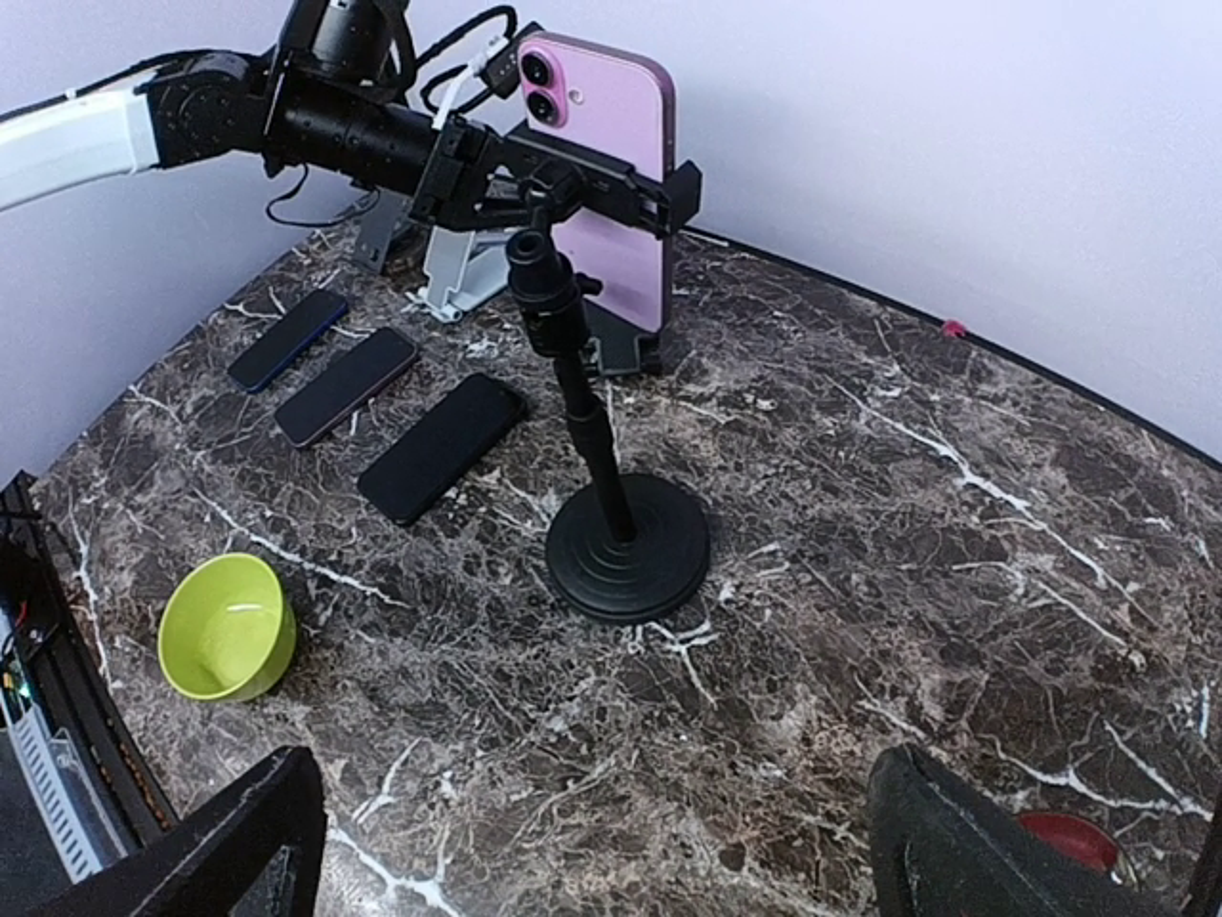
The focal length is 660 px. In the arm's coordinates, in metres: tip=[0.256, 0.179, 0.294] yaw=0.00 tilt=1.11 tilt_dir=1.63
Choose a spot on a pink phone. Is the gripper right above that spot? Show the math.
Pink phone: pixel (596, 96)
Where the gripper would land: (660, 863)
Error right in the picture ≈ 0.003 m
Error up in the picture ≈ 0.225 m
Picture right, in the arm's axes = (cos(yaw), sin(yaw)) = (cos(0.00), sin(0.00)) = (1.000, 0.000)
Picture up, in the arm's axes = (-sin(yaw), cos(yaw)) = (0.000, 1.000)
Move = error right · picture right + error up · picture up = 0.003 · (1.000, 0.000) + 0.225 · (0.000, 1.000) = (0.003, 0.225) m
New position = tip + move = (0.256, 0.179) + (0.003, 0.225) = (0.259, 0.404) m
Distance to move = √(0.003² + 0.225²) = 0.225 m
Lined up (within 0.02 m)? 0.225 ≥ 0.02, so no
